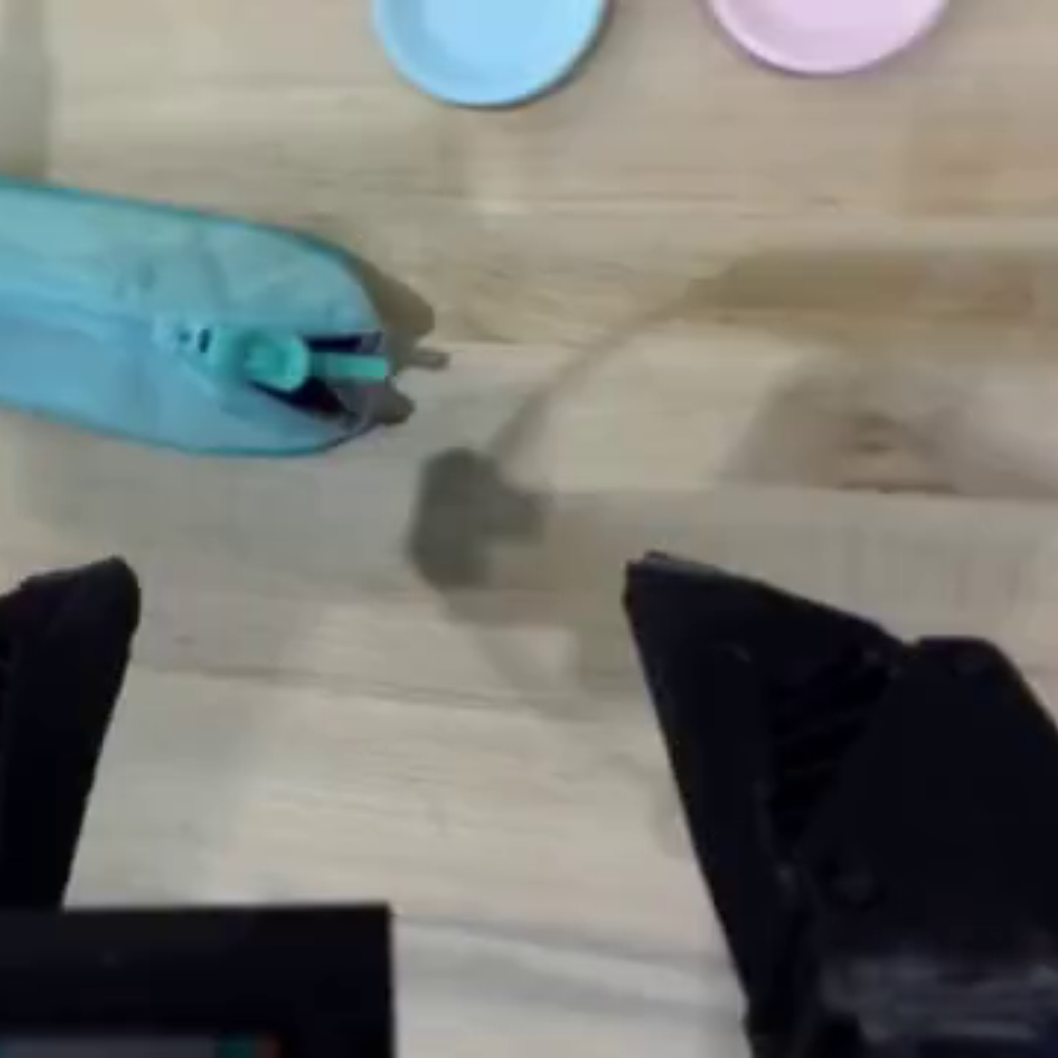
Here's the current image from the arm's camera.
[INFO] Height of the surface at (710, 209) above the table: 0.0 in.
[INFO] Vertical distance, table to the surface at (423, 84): 0.6 in.
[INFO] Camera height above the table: 15.5 in.
